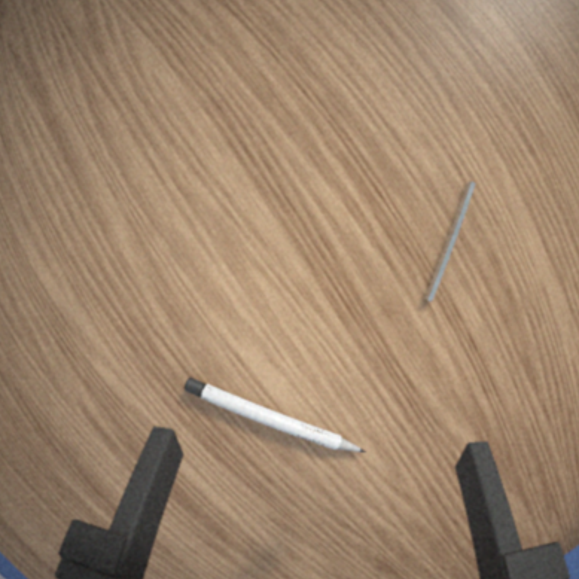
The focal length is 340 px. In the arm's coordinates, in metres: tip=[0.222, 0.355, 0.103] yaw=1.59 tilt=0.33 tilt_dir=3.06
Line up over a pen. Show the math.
Pen: at (268, 416)
Spot straight below the gripper: (318, 369)
Gap right in the image ≈ -0.025 m
Gap up in the image ≈ -0.024 m
Image right, in the arm's axes = (cos(yaw), sin(yaw)) = (cos(1.59), sin(1.59)) = (-0.019, 1.000)
Image up, in the arm's axes = (-sin(yaw), cos(yaw)) = (-1.000, -0.019)
Move = gap right × image right + gap up × image up = -0.025 × (-0.019, 1.000) + (-0.024) × (-1.000, -0.019) = (0.024, -0.025) m
Target = tip + move = (0.222, 0.355) + (0.024, -0.025) = (0.246, 0.330) m
Distance to move = √(0.024² + (-0.025)²) = 0.035 m
Lined up before moving (within 0.02 m)? 0.035 ≥ 0.02, so no
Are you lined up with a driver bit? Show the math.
Driver bit: at (450, 241)
Spot straight below the gripper: (318, 369)
Gap right in the image ≈ 0.059 m
Gap up in the image ≈ 0.067 m
Image right, in the arm's axes = (cos(yaw), sin(yaw)) = (cos(1.59), sin(1.59)) = (-0.019, 1.000)
Image up, in the arm's axes = (-sin(yaw), cos(yaw)) = (-1.000, -0.019)
Move = gap right × image right + gap up × image up = 0.059 × (-0.019, 1.000) + 0.067 × (-1.000, -0.019) = (-0.068, 0.058) m
Target = tip + move = (0.222, 0.355) + (-0.068, 0.058) = (0.154, 0.413) m
Distance to move = √((-0.068)² + 0.058²) = 0.089 m
Lined up (within 0.02 m)? 0.089 ≥ 0.02, so no
